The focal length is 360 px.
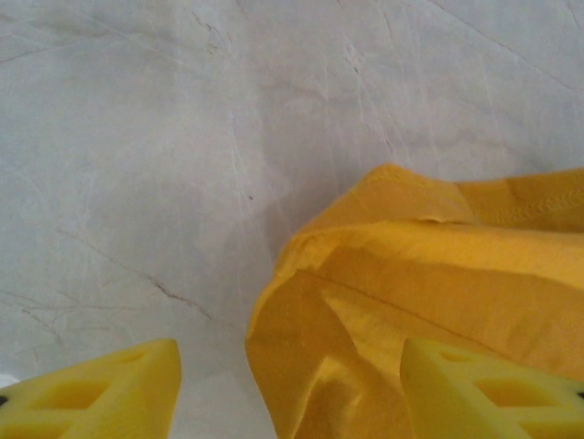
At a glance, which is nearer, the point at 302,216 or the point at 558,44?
the point at 302,216

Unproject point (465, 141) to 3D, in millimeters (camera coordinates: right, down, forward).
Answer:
(76, -34, 159)

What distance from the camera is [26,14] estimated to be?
101 mm

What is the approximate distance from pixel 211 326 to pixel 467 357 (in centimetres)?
7.9

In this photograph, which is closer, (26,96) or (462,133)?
(26,96)

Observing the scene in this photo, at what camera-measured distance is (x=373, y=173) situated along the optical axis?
5.54 inches

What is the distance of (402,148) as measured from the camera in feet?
0.483

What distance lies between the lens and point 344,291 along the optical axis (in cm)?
13.0

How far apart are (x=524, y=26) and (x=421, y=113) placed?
0.252 feet

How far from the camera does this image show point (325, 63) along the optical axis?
5.30 inches

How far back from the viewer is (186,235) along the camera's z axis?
0.118 meters

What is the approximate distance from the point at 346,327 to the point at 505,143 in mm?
115

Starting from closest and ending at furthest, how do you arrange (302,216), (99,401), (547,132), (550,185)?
(99,401)
(302,216)
(550,185)
(547,132)

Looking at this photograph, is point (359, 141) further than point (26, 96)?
Yes

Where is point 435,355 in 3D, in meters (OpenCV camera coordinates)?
(0.030, 0.029, 0.076)

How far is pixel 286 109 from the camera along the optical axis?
0.129 metres

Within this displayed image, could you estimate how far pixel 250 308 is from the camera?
0.414ft

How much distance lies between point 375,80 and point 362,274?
2.98 inches

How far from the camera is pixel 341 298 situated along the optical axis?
12.9 cm

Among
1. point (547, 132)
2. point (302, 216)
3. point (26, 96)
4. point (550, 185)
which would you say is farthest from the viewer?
point (547, 132)

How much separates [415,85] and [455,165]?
3.8cm

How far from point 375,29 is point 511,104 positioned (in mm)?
78

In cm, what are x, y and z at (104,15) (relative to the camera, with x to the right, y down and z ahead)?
(-5.7, -6.2, 10.8)
